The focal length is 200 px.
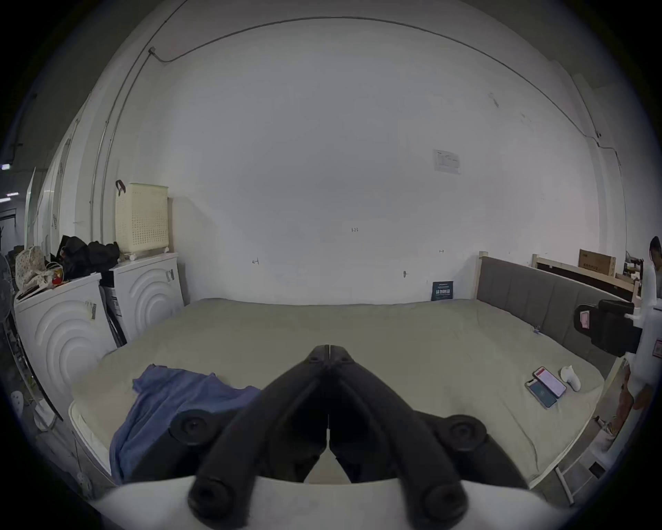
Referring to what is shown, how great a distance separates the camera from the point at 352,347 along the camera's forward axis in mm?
724

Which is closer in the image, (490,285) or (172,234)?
(490,285)

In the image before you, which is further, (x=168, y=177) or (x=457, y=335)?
(x=168, y=177)

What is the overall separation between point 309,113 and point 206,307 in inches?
55.50

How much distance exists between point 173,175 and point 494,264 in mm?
2386

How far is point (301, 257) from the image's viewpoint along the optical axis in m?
1.206

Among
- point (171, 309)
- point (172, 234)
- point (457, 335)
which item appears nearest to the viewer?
point (457, 335)

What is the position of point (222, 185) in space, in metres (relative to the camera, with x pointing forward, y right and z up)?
(1.122, -0.738, 0.542)

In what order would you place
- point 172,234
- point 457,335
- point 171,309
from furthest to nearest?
point 172,234
point 171,309
point 457,335

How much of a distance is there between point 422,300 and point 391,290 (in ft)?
0.851

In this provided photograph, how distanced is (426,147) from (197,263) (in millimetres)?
1813

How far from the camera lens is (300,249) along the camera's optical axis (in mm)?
1197

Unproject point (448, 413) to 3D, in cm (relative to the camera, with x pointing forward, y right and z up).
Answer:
(36.0, 31.0, -39.2)

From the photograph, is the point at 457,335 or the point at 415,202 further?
the point at 415,202

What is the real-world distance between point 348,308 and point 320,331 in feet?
1.010

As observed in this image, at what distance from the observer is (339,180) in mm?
1124

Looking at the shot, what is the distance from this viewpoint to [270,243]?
1.191 metres

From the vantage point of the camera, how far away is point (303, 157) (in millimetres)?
1096

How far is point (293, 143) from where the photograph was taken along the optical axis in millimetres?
1075

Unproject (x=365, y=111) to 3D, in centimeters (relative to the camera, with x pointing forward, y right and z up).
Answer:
(103.0, 22.8, 102.9)

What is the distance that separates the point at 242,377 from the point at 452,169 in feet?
5.381

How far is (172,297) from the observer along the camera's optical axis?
1018 millimetres

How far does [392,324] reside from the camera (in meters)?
0.910
